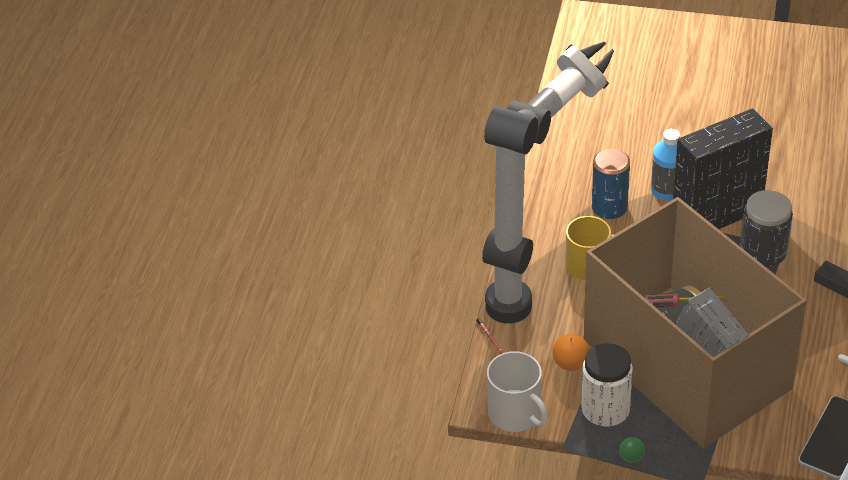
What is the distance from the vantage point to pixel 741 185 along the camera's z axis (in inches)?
127.59

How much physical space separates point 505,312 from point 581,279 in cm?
17.3

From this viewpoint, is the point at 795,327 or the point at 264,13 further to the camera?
the point at 264,13

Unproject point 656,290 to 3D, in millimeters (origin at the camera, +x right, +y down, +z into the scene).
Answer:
(405, 88, 3172)

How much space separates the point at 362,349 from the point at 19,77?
1403mm

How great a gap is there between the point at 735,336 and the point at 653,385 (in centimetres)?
22.0

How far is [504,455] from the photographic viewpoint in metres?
4.03

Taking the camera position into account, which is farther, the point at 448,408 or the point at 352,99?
the point at 352,99

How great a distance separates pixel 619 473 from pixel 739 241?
88.1 cm

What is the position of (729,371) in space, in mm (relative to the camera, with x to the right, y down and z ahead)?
(478, 206, 2850)

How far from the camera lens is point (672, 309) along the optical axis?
3045mm

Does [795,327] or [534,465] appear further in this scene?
[534,465]

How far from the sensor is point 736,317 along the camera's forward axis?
306.2 centimetres

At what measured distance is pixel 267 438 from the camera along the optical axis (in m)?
4.09

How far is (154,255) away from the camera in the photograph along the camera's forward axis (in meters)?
4.50

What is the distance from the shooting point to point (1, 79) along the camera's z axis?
16.385 feet

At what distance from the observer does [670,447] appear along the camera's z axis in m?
2.96
